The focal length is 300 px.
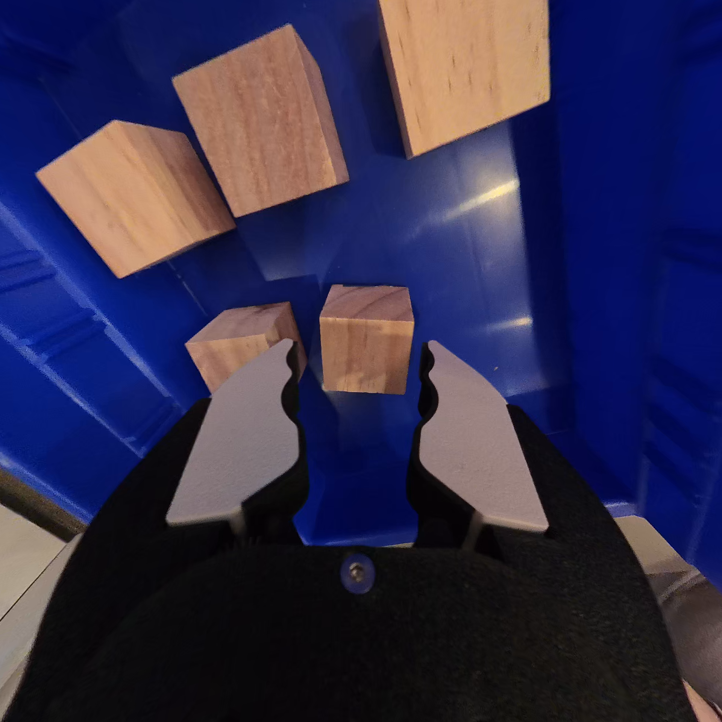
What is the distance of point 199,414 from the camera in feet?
0.280

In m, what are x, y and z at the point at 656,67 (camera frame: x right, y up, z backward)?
(0.075, 0.074, -0.077)

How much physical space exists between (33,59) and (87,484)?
0.157m

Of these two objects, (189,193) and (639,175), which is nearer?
(639,175)

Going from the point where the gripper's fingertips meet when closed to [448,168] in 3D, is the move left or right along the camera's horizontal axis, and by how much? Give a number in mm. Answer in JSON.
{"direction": "right", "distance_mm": 38}

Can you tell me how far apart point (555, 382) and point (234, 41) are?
218mm

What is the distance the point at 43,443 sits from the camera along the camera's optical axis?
0.319 ft

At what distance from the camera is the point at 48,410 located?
0.100 meters

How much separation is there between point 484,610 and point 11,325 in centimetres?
14.8

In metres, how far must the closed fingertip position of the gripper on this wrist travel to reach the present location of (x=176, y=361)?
0.088

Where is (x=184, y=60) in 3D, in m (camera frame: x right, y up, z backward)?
(-0.067, 0.114, -0.115)

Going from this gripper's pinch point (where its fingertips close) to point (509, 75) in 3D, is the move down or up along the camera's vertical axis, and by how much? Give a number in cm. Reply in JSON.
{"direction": "up", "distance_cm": 6.9}

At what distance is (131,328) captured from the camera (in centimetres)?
13.0

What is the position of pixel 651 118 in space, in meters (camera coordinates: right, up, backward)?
(0.079, 0.066, -0.082)

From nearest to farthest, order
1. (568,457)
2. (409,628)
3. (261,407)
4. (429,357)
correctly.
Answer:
1. (409,628)
2. (261,407)
3. (429,357)
4. (568,457)

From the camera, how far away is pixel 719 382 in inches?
3.55

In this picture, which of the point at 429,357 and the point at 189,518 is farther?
the point at 429,357

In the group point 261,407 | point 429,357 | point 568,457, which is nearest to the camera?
point 261,407

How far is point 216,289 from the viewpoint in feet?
0.538

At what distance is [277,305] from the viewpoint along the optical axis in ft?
0.528

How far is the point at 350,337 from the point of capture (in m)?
0.126

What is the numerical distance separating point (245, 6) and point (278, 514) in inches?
6.52

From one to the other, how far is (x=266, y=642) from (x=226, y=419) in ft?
0.175

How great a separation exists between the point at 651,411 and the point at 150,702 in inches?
6.58

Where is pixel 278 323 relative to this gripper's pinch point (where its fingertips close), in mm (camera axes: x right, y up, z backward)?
(-39, 10, -1)

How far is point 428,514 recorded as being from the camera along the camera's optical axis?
0.240 ft

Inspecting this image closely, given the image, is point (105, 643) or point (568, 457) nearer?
point (105, 643)
